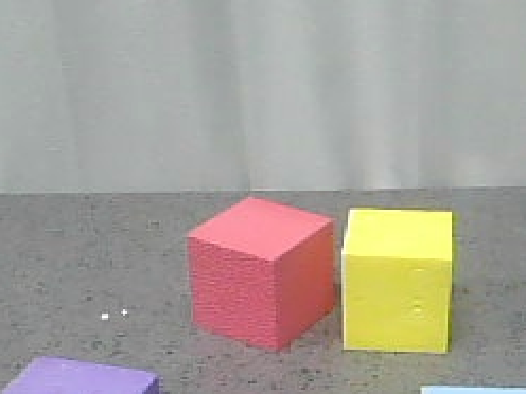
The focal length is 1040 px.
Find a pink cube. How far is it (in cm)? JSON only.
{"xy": [264, 257], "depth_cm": 56.0}
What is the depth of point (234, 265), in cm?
57.2
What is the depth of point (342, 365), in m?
0.58
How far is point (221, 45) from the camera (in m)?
0.72
